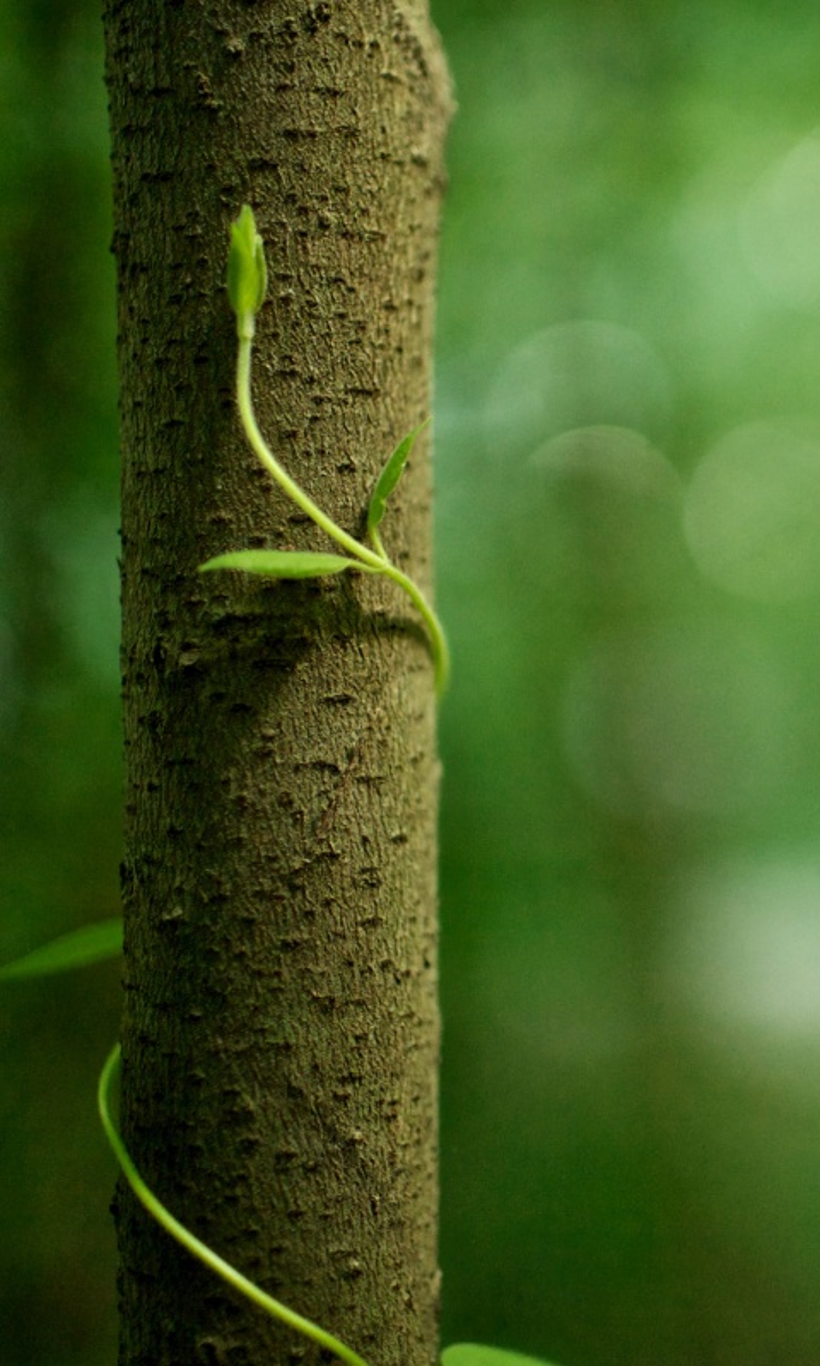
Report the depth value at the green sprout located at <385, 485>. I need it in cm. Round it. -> 26 cm
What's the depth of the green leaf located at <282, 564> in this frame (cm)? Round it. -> 24 cm
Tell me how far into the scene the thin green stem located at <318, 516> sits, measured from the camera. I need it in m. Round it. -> 0.25 m
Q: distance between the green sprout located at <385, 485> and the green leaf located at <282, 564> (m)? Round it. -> 0.04 m
